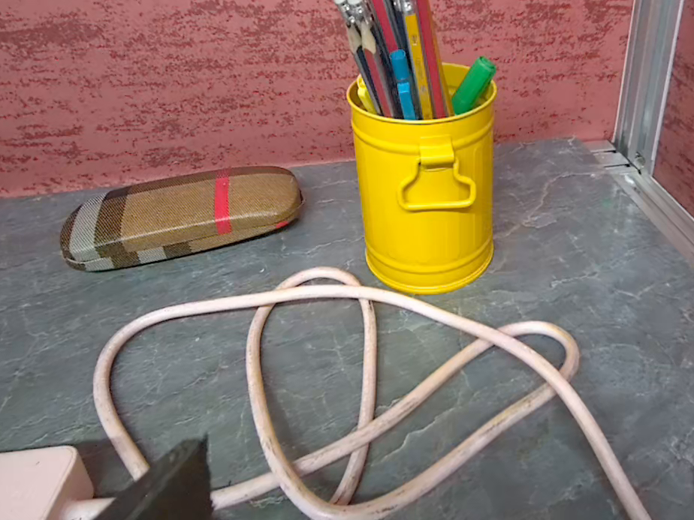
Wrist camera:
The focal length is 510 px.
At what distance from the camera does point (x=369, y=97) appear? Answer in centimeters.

about 27.3 centimeters

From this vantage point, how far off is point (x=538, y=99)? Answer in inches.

about 18.7 inches

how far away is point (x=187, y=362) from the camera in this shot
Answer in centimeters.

about 32.2 centimeters

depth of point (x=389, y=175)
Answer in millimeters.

about 290 millimeters

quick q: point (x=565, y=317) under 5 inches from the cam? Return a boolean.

false

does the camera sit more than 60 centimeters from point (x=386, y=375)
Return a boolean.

false

